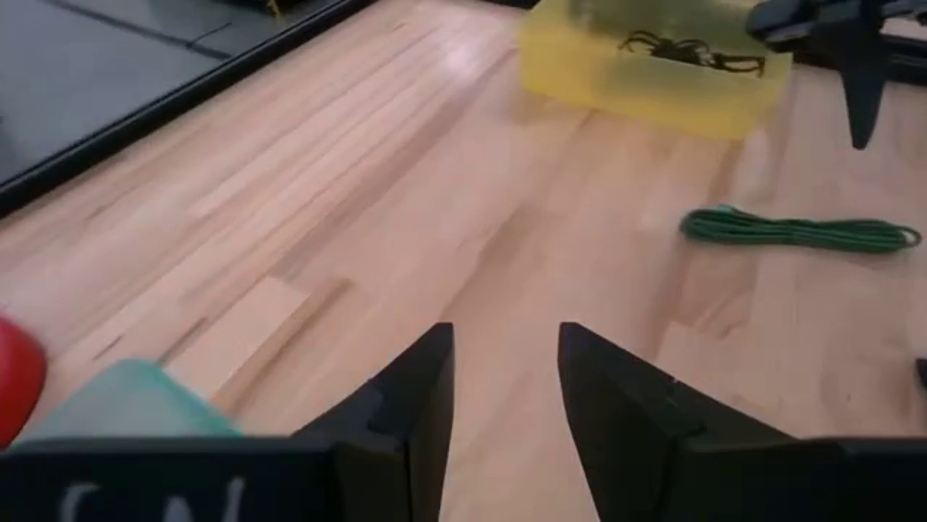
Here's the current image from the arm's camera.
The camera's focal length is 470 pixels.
the yellow bin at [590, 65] offset from fingertips (cm): 11.0 right, 8.4 up, 40.8 forward
